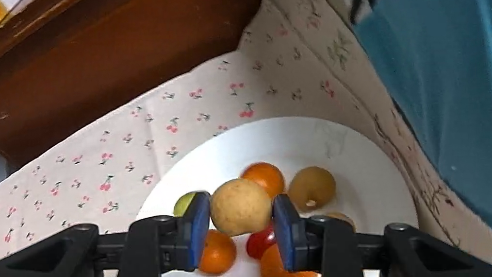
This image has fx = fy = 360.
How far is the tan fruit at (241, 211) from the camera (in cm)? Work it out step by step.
Physical span ≈ 2.2 cm
Endpoints: (236, 179), (245, 233)
Span in pixels = √((245 − 236)² + (233 − 179)²) = 55 px
Depth = focal length × physical span ÷ span in pixels = 360 × 2.2 ÷ 55 = 14.4 cm
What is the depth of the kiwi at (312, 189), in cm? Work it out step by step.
Physical span ≈ 2.6 cm
Endpoints: (300, 170), (323, 205)
Span in pixels = √((323 − 300)² + (205 − 170)²) = 42 px
Depth = focal length × physical span ÷ span in pixels = 360 × 2.6 ÷ 42 = 22.3 cm
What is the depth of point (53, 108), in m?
0.410
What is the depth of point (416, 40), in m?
0.111
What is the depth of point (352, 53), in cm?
21.1
